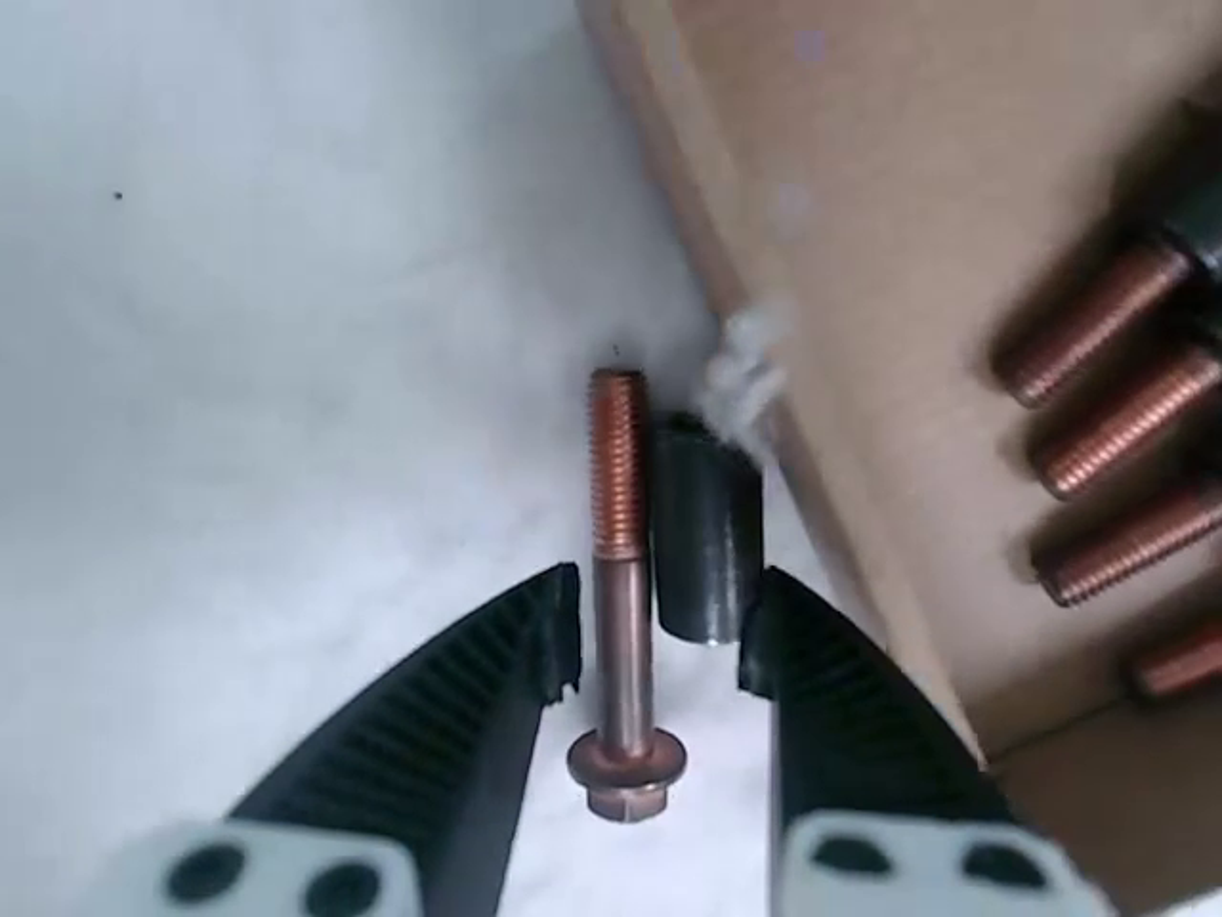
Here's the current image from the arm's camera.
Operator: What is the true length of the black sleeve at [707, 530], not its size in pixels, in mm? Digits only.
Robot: 32
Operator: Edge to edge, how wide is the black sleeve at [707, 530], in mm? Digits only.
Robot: 17
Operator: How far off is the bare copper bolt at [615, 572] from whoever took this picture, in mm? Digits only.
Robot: 135
